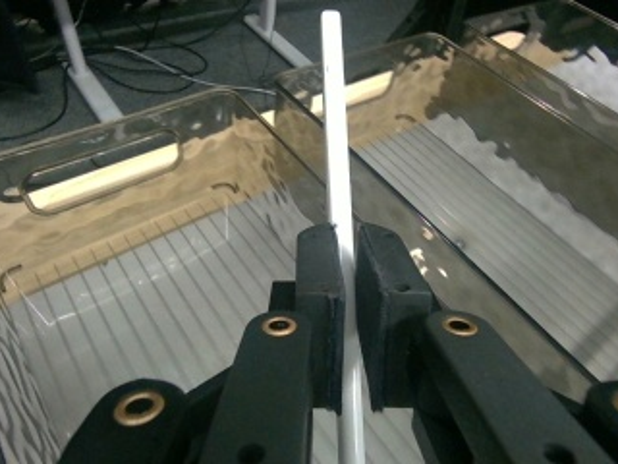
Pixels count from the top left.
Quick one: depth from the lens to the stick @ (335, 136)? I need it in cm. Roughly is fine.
13 centimetres.
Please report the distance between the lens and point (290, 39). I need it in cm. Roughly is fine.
170 centimetres.
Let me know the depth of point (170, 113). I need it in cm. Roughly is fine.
23 centimetres.
